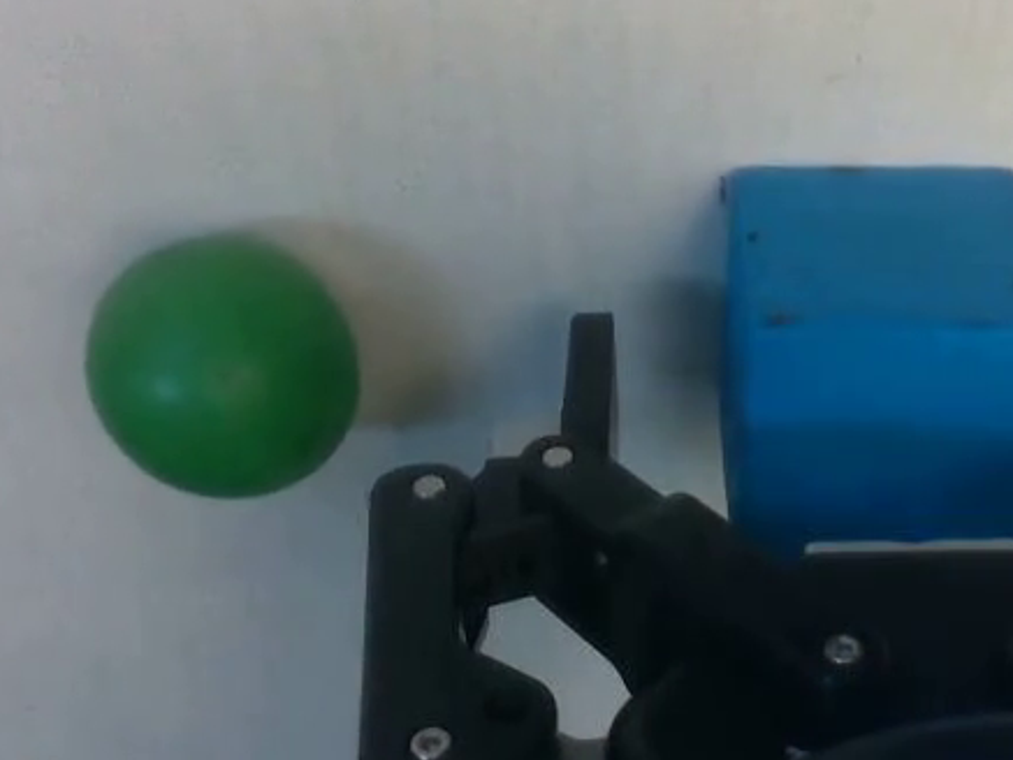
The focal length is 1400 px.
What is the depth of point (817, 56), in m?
0.23
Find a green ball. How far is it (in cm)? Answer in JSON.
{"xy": [221, 357], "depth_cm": 22.2}
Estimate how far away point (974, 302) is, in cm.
21.1
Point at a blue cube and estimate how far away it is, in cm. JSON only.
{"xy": [902, 330], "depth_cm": 20.6}
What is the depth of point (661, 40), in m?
0.23
